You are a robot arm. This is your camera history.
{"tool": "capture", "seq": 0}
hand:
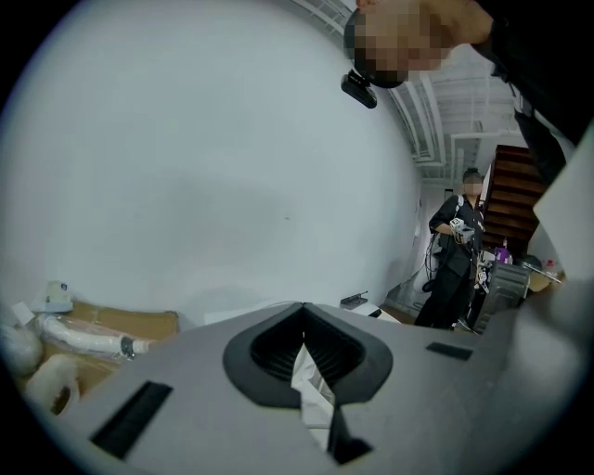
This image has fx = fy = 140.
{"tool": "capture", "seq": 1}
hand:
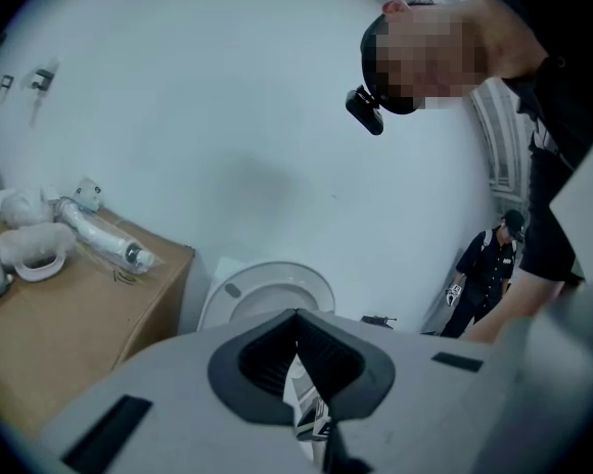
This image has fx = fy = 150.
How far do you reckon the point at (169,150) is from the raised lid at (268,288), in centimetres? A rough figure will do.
about 52 centimeters
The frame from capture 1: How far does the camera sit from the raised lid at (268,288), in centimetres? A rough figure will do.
about 35 centimeters
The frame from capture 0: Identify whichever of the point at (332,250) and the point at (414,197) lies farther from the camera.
the point at (414,197)
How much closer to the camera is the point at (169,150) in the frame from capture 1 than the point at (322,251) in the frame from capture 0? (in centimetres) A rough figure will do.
38 centimeters
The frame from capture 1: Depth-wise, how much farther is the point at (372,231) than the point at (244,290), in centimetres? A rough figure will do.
about 36 centimeters
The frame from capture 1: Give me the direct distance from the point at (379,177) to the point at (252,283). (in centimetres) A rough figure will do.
about 66 centimeters
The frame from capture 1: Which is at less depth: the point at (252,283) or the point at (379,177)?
the point at (252,283)
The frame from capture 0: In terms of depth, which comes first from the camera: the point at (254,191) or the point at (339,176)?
the point at (254,191)
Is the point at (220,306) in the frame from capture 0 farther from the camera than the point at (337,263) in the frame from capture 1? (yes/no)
no
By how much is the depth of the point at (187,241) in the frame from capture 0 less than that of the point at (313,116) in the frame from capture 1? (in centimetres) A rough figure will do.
9 centimeters
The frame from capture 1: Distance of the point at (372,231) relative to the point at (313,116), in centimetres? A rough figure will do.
about 54 centimeters
